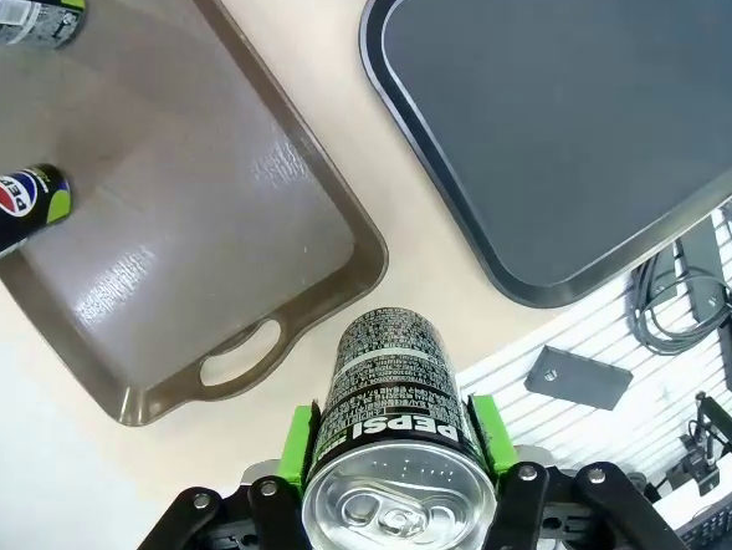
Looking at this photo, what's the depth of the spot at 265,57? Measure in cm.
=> 27.4 centimeters
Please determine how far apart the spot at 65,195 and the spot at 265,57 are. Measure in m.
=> 0.179 meters
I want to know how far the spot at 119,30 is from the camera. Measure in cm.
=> 25.5 centimeters
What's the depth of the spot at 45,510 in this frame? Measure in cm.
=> 46.0 centimeters
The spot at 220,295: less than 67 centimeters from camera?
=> yes
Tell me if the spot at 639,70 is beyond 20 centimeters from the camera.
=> yes
